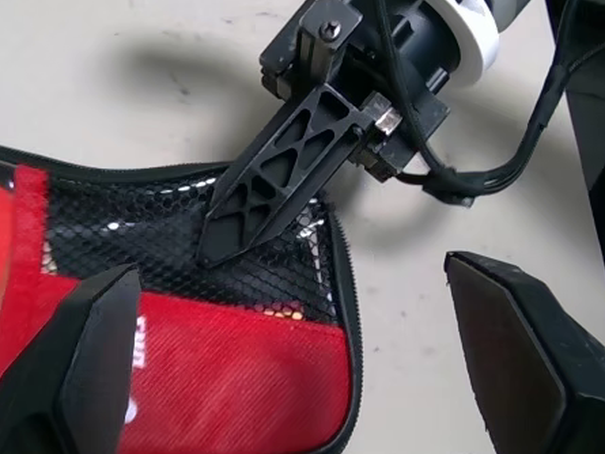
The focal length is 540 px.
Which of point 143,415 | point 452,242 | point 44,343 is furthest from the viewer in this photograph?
point 452,242

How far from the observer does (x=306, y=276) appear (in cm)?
22.2

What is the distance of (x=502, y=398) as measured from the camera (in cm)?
9.9

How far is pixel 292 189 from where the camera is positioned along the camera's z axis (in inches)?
7.84

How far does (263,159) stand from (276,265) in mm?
46

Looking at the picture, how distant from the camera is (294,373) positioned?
7.73 inches

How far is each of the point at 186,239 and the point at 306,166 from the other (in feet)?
0.188

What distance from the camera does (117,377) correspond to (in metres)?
0.103

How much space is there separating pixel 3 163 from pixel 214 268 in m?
0.098

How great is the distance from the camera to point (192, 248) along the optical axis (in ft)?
0.701

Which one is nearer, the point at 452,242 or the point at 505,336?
the point at 505,336

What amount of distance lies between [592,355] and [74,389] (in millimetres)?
82

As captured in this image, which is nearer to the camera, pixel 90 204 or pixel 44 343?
pixel 44 343

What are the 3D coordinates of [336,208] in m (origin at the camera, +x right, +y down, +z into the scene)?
(0.016, -0.009, 0.267)

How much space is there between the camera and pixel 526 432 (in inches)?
3.48

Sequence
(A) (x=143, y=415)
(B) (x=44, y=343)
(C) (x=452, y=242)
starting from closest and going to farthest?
1. (B) (x=44, y=343)
2. (A) (x=143, y=415)
3. (C) (x=452, y=242)

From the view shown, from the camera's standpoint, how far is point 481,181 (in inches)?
8.94

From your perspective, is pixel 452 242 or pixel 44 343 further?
pixel 452 242

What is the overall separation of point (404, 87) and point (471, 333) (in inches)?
4.30

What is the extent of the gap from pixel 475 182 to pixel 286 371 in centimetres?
10.8

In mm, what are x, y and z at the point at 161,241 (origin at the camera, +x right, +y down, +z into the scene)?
(-57, 6, 212)

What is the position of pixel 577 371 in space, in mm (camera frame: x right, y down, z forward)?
(41, 22, 82)

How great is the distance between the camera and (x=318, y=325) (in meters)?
0.211
